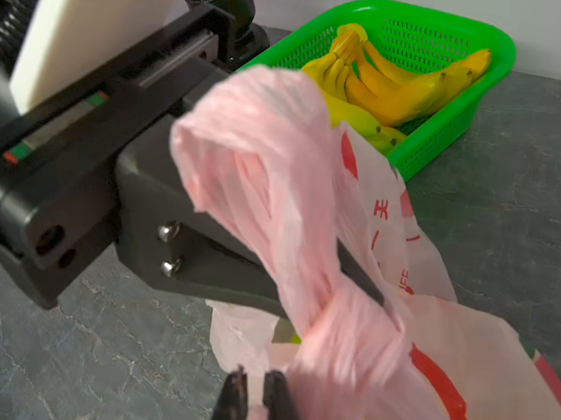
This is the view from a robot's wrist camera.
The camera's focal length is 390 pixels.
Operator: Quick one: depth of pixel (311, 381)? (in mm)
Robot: 87 millimetres
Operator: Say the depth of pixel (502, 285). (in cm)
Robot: 37.1 centimetres
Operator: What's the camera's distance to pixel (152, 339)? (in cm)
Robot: 41.7 centimetres
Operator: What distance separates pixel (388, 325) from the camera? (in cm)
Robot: 9.4 centimetres
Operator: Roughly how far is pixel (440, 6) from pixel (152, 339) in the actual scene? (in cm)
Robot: 55.0 centimetres
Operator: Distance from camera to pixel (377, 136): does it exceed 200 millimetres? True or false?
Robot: true
